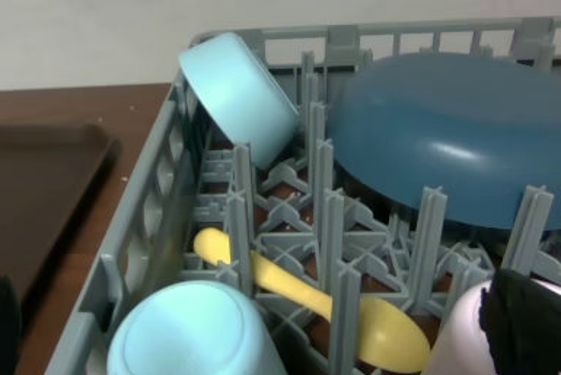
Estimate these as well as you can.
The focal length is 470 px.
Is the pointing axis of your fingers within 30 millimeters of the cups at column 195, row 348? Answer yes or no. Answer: no
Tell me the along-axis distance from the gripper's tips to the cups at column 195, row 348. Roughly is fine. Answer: about 44 millimeters
